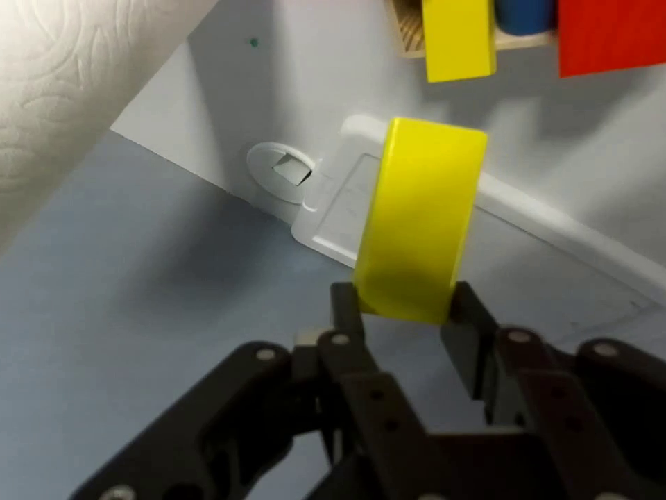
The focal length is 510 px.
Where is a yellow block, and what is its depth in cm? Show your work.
Position in the image: (431, 162)
Endpoints: (395, 317), (440, 124)
Apparent size = √((440 - 395)² + (317 - 124)²) = 198 px
Physical size ≈ 6.1 cm
Depth = focal length · physical size / apparent size = 510 · 6.1 / 198 = 15.7 cm
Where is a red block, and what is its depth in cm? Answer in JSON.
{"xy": [619, 33], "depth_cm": 18.8}
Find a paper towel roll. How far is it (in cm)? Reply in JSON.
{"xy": [3, 78], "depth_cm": 17.1}
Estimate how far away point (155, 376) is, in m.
0.457
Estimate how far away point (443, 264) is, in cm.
15.8
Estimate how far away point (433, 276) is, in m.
0.159
